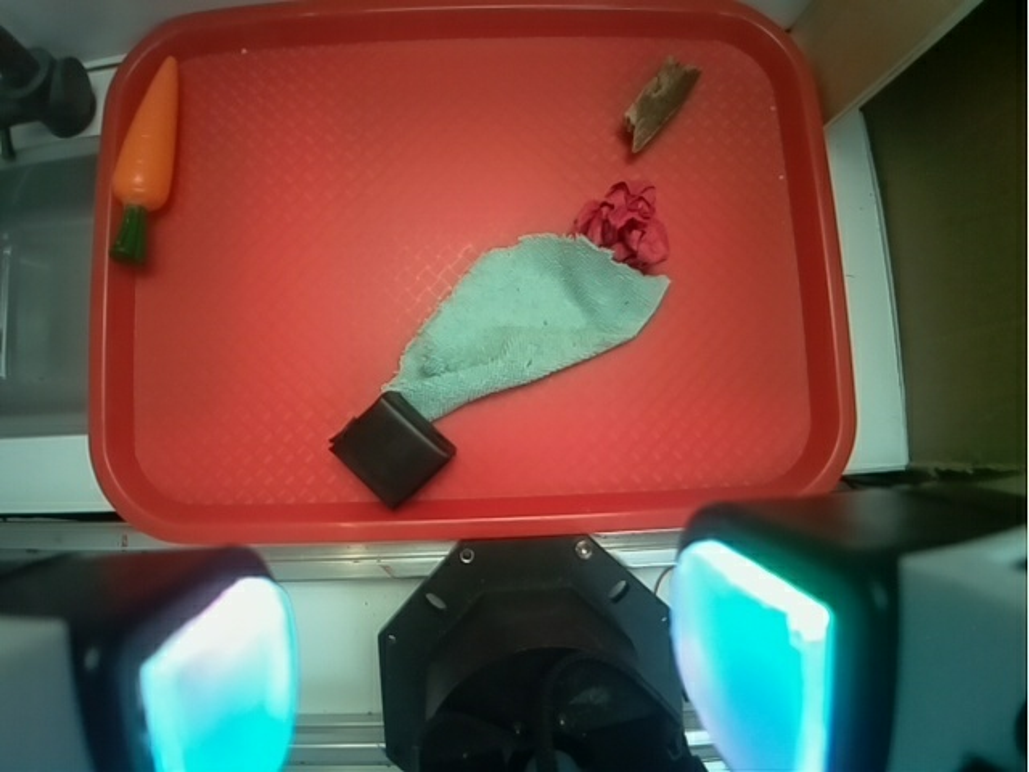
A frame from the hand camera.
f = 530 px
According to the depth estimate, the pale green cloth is 293 millimeters from the camera.
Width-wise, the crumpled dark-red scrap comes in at 45 millimeters.
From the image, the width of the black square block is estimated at 50 millimeters.
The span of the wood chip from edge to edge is 23 millimeters.
